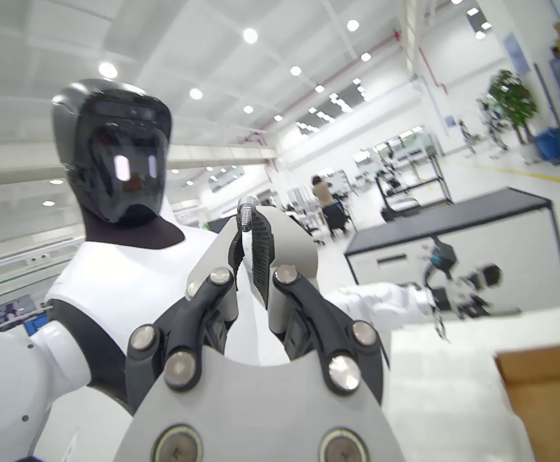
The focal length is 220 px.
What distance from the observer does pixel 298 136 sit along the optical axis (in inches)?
292.94

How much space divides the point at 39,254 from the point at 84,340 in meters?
6.248

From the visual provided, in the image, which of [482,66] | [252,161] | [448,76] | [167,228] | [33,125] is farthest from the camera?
[252,161]

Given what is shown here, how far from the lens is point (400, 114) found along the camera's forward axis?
5990mm

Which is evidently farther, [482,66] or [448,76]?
[448,76]

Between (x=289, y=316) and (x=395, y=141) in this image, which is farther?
(x=395, y=141)

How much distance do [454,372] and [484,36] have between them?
6.991 meters

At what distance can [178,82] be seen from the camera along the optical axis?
3866mm

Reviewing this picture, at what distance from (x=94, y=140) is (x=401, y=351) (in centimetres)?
87.7

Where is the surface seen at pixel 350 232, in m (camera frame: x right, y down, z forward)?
(1.516, 0.043, 4.931)

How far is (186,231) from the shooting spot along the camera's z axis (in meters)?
0.412

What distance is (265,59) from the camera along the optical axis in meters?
4.314

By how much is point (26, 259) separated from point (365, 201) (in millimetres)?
7658

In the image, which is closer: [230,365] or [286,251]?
[230,365]

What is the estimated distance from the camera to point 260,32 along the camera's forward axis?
11.989 feet

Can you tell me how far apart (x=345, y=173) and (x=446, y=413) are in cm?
633.2

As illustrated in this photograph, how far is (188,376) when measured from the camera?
5.4 centimetres

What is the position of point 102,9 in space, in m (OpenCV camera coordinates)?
(-2.174, -2.732, 2.191)

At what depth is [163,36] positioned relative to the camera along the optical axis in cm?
290.2

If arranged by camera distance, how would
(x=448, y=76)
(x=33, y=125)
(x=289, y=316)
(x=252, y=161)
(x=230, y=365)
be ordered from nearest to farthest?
1. (x=230, y=365)
2. (x=289, y=316)
3. (x=33, y=125)
4. (x=448, y=76)
5. (x=252, y=161)

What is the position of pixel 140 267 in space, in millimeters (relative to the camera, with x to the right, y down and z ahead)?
(-204, 53, 302)

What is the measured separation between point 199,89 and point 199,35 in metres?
1.180

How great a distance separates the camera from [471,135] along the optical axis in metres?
4.991
